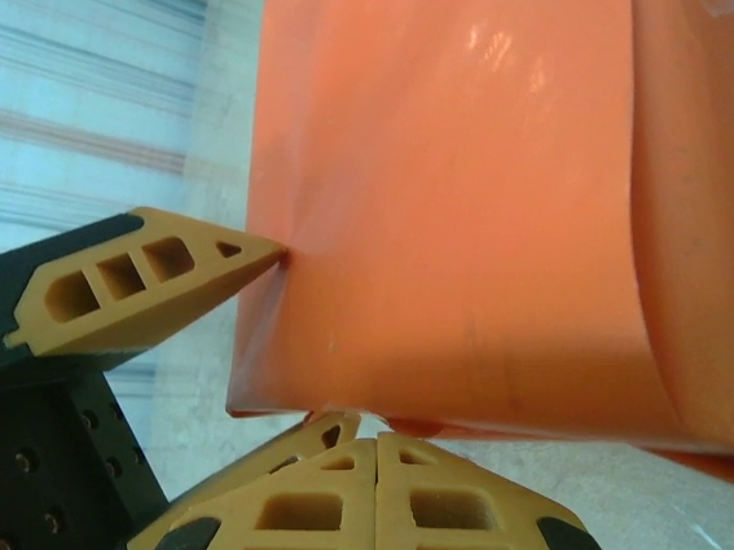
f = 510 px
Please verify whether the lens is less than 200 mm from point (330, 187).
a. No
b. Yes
b
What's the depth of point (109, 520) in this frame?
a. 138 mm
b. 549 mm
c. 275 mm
a
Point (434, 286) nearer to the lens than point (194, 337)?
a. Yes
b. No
a
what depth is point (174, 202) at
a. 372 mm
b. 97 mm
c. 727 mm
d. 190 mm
c
